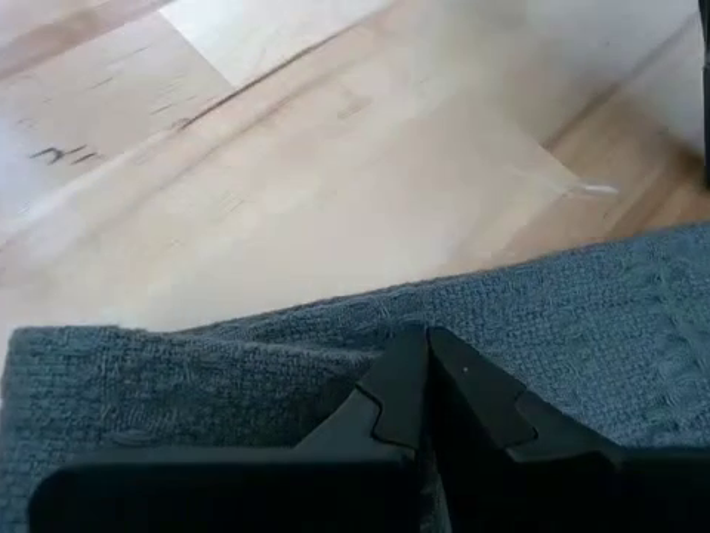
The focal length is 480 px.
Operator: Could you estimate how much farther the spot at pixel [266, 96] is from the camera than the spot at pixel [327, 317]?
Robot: 3 cm more distance.
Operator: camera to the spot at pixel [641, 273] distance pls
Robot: The spot at pixel [641, 273] sits about 13 cm away.
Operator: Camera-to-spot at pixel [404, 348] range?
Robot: About 9 cm from the camera.
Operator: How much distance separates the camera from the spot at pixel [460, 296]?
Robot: Approximately 12 cm.
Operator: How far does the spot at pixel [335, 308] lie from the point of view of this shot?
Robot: Close to 12 cm.
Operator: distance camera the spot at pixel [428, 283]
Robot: Roughly 12 cm.
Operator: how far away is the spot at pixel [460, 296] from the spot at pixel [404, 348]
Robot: It comes to 3 cm.
